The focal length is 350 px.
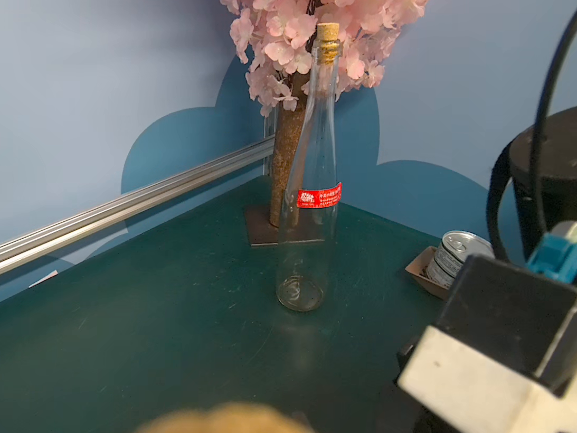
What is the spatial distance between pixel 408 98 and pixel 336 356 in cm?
47.9

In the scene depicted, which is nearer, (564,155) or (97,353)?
(564,155)

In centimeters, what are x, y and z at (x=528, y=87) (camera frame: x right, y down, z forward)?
(35.8, -18.4, 62.4)

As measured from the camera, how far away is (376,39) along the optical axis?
628mm

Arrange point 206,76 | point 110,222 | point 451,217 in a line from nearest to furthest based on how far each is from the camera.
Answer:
1. point 110,222
2. point 206,76
3. point 451,217

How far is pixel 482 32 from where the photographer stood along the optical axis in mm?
627

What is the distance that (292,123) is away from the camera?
59.4 centimetres

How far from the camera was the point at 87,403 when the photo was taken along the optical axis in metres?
0.355

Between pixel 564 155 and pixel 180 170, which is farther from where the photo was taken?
pixel 180 170

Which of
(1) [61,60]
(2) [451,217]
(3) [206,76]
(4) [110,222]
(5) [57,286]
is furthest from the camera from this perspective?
(2) [451,217]

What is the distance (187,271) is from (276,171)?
0.229 m

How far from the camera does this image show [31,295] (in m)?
0.474

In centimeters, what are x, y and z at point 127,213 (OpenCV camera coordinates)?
(-28.0, -0.4, 57.4)

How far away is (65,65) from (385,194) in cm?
64.4

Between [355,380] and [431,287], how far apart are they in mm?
209

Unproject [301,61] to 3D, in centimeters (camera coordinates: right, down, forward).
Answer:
(1.3, -19.8, 50.2)

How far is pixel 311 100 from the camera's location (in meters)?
0.404

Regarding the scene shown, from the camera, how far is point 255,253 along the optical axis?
2.027ft

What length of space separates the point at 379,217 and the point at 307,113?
39.2 cm

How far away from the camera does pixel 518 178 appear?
0.198 m

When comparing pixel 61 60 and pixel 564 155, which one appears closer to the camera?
pixel 564 155

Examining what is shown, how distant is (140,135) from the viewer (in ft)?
1.986

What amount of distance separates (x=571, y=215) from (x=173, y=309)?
1.448ft
